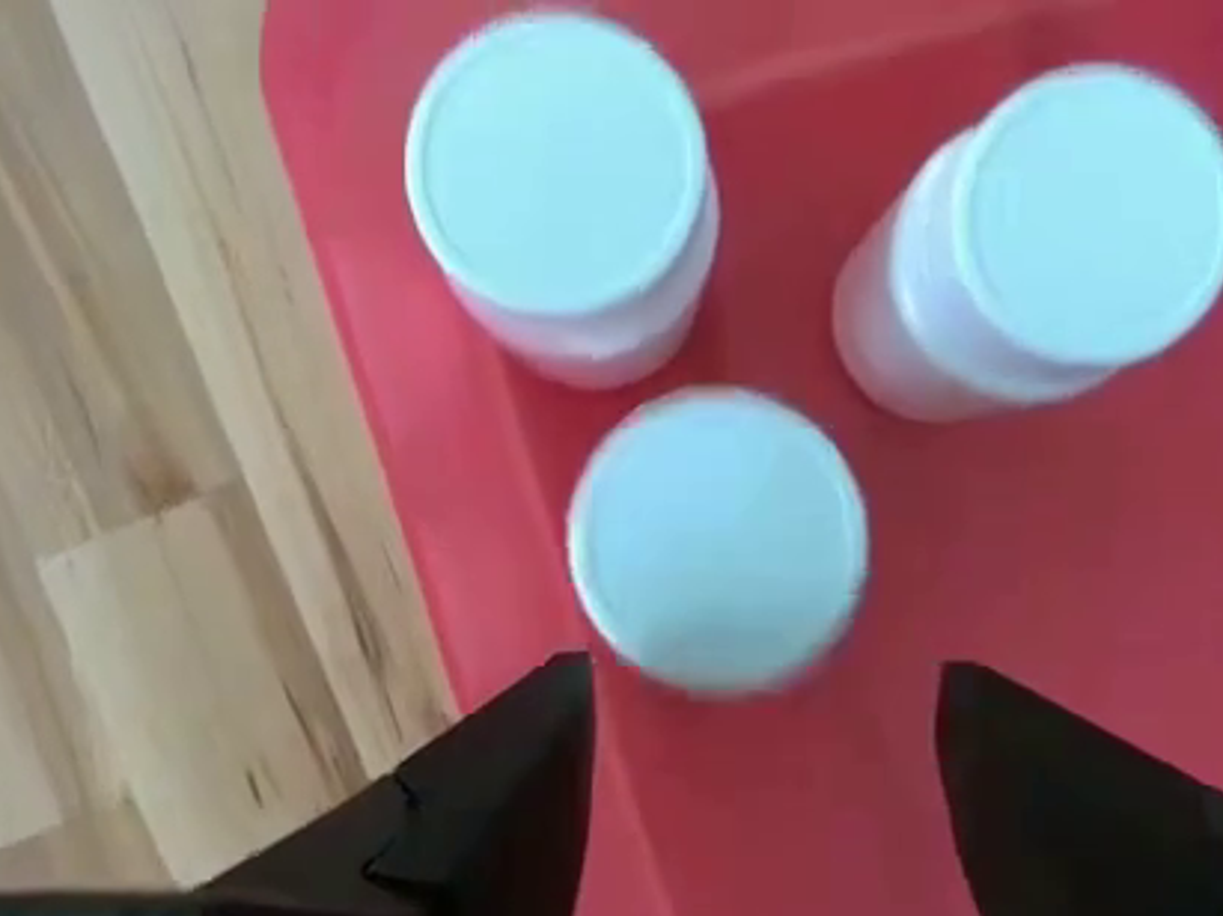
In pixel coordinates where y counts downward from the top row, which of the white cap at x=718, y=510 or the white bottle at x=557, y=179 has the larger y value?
the white cap
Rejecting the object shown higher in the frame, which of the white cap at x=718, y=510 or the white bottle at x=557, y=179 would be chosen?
the white cap
